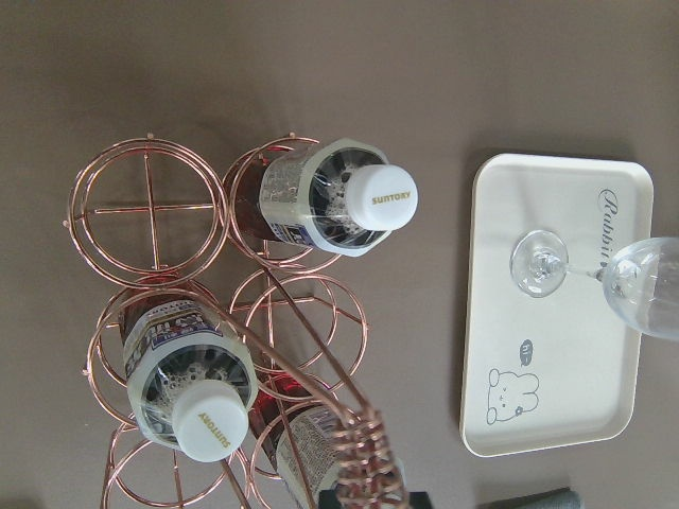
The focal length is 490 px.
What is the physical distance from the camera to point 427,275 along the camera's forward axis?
0.48m

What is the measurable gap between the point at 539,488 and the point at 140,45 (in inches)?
23.17

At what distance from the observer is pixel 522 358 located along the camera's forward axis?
20.47 inches

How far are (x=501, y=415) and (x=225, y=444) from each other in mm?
382

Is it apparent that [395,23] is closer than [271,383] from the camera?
No

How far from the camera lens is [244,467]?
16.91 inches

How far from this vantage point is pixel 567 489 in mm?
559

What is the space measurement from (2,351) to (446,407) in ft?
1.29

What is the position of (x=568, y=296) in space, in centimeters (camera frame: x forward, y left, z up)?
(52.9, -24.5, -4.2)

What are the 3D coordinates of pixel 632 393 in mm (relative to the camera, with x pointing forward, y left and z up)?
(564, -336, -157)

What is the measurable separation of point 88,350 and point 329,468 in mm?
217

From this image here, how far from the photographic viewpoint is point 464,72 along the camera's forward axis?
466 mm

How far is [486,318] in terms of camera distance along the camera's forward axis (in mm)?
502

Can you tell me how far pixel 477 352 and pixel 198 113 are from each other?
1.141 feet

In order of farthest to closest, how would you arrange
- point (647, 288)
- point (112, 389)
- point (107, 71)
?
point (112, 389)
point (107, 71)
point (647, 288)

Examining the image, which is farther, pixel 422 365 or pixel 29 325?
pixel 422 365

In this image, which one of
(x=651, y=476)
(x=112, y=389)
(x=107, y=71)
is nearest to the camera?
(x=107, y=71)

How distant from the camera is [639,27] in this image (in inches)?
20.50

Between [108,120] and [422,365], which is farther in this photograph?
[422,365]

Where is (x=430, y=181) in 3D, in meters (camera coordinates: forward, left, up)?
(0.468, -0.085, 0.072)

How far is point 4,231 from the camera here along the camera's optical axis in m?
0.37

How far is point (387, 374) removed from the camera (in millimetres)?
476

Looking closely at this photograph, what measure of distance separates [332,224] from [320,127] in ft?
0.65
